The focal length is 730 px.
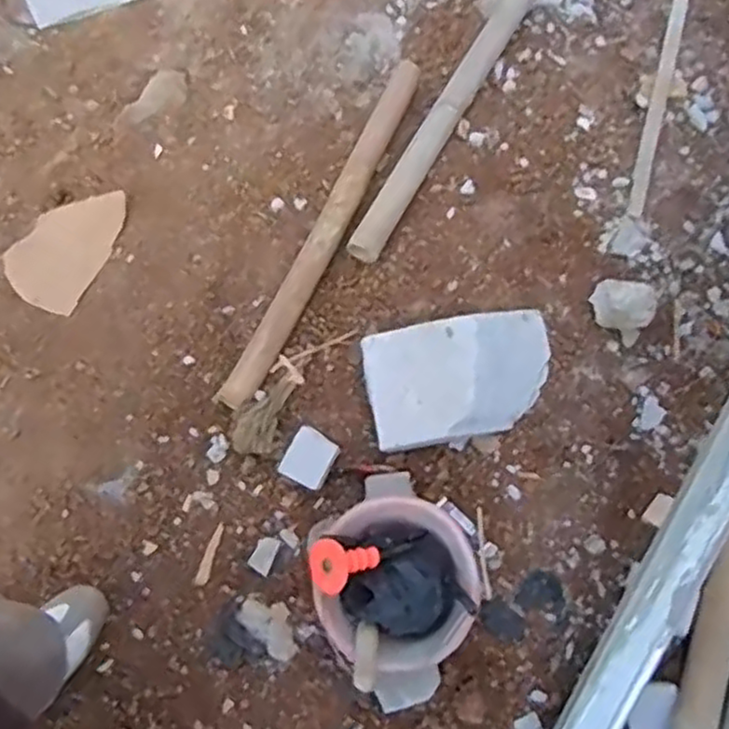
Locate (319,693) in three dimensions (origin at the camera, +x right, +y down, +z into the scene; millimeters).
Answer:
(-73, 529, 1181)

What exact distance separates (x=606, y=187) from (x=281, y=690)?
113.0 cm

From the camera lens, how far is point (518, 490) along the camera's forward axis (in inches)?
50.95

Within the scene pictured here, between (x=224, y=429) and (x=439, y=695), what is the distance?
0.58m

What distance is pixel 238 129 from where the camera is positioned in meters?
1.53

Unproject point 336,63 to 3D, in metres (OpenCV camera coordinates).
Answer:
(-0.062, -0.654, 1.595)

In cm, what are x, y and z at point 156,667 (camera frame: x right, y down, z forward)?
(-33.8, 49.2, 118.8)

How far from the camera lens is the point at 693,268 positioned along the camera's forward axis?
1451 mm

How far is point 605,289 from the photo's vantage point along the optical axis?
1344 millimetres

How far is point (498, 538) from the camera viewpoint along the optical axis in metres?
1.27

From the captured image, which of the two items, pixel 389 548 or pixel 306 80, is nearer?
pixel 389 548

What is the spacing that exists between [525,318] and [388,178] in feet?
1.27

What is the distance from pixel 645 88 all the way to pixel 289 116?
2.505ft

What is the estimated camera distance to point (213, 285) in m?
1.42

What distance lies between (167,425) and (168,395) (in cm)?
5.6

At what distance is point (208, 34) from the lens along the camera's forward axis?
63.53 inches

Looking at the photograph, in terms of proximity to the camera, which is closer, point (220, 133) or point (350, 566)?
point (350, 566)

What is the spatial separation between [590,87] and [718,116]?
0.929 ft

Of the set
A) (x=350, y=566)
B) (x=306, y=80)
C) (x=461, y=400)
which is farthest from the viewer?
(x=306, y=80)

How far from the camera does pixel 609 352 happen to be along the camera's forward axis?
1.37 metres

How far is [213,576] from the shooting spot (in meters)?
1.24

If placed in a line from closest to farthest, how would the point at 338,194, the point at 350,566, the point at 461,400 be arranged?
the point at 350,566 < the point at 461,400 < the point at 338,194
